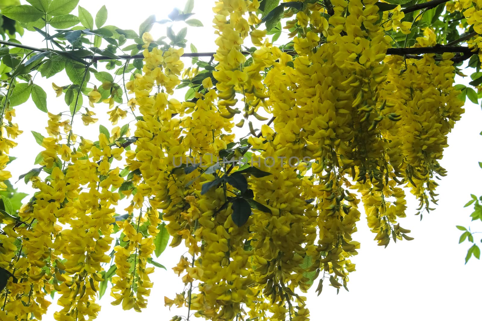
### How much distance separates the camera from the thin twig near <462, 38> in cm?
Roughly 87.2 cm

### How much distance lies between the thin twig near <462, 38> and the tree branch near <431, 50>, point to point in cm?
Roughly 10.9 cm

### Planning a pinch grasp: is the small green leaflet near <161, 239> narrower than the 1 cm finger gap? Yes or no?
No

### In three-dimensional space, how far apart are the green leaf near <254, 171> and the small green leaflet near <161, 239> in cm?
Roughly 31.8 cm

